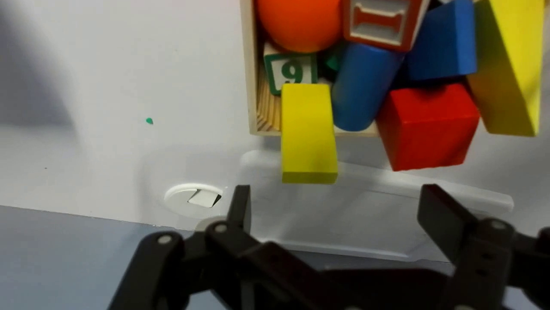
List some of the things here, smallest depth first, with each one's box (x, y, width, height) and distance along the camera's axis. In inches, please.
1. number block: [342, 0, 88, 52], 4.9 in
2. blue wooden block: [406, 0, 71, 81], 5.2 in
3. yellow wooden block: [468, 0, 76, 136], 5.4 in
4. orange ball: [257, 0, 85, 53], 5.5 in
5. blue wooden block: [331, 43, 73, 88], 6.0 in
6. red letter block: [376, 84, 104, 87], 6.1 in
7. yellow wooden block: [281, 84, 56, 100], 6.6 in
8. green block: [324, 42, 23, 30], 6.9 in
9. number block: [264, 42, 54, 54], 7.1 in
10. wooden box: [240, 0, 138, 136], 7.3 in

